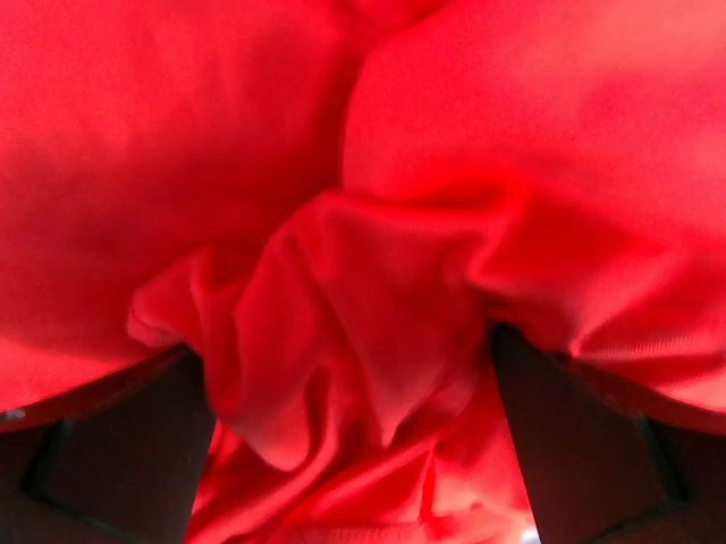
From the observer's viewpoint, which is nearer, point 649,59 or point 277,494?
point 649,59

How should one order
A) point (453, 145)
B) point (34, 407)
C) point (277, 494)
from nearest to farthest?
1. point (34, 407)
2. point (453, 145)
3. point (277, 494)

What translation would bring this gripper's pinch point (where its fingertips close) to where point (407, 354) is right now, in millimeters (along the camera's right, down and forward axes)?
(12, 2, -35)

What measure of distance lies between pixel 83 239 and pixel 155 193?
26 millimetres

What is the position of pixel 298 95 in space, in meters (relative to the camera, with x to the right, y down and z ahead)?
(-0.016, -0.044, 0.106)

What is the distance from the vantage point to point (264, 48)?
3.97 inches

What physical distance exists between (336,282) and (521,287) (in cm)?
4.4

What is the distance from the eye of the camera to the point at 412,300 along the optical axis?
11.1cm

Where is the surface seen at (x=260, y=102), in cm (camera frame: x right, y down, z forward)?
(-2.5, -4.2, 10.6)

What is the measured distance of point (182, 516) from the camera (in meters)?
0.110

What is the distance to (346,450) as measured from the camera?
130 mm

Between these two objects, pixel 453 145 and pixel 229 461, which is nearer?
pixel 453 145

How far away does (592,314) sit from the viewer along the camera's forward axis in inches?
4.07

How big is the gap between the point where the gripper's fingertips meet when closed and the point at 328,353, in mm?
34

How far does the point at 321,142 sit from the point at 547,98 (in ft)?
0.177

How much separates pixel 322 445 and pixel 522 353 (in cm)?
6.0

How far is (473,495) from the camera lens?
136 millimetres

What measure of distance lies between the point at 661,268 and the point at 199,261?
11.6 cm

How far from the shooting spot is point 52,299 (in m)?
0.127

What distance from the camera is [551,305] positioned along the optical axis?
0.344 feet

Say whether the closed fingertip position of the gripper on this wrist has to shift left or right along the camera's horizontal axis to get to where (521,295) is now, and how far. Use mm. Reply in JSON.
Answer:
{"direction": "right", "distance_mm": 39}

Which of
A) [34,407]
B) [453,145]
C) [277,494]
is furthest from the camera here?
[277,494]

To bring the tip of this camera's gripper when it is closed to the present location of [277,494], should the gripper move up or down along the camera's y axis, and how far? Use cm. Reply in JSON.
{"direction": "down", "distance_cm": 4.7}

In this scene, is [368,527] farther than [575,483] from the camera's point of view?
Yes

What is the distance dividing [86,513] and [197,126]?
0.083m

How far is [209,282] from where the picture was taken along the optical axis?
0.116 m

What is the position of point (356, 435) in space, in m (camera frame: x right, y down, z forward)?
(-0.003, 0.045, 0.129)
